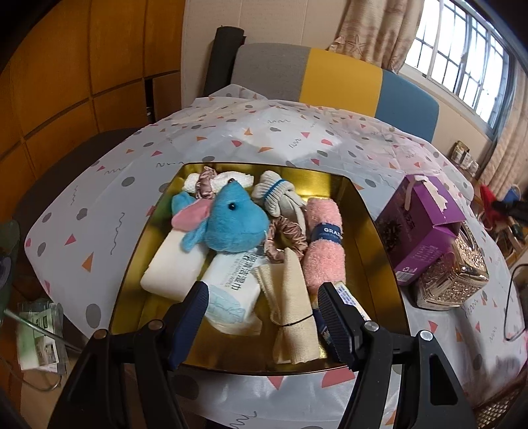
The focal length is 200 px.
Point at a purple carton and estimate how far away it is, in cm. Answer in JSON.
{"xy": [418, 234], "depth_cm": 18.2}
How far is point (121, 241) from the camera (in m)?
0.246
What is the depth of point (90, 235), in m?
0.244
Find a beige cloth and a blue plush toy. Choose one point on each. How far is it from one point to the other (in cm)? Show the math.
Beige cloth: at (281, 282), depth ≈ 18.2 cm
Blue plush toy: at (230, 222), depth ≈ 19.3 cm
Gap across the image ≈ 7.3 cm
Depth gap = 19.3 - 18.2 = 1.1 cm
Straight-line distance = √(gap across the image² + depth gap²) = √(7.3² + 1.1²) = 7.4 cm
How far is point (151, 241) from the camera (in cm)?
21.7
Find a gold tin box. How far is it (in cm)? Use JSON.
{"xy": [371, 280], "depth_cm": 22.9}
